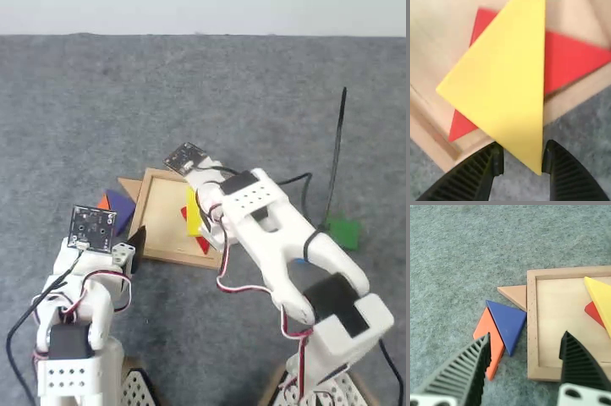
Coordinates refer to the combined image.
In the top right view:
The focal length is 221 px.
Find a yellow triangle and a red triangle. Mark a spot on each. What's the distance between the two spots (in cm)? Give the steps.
Yellow triangle: pixel (503, 97), depth ≈ 11.3 cm
Red triangle: pixel (573, 60), depth ≈ 11.7 cm
Difference in the image plane ≈ 4.1 cm
Depth difference = 11.7 - 11.3 = 0.4 cm
Total distance = √(difference in the image plane² + depth difference²) = √(4.1² + 0.4²) = 4.1 cm
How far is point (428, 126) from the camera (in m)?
0.13
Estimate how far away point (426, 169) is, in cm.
13.8
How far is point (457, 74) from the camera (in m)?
0.11
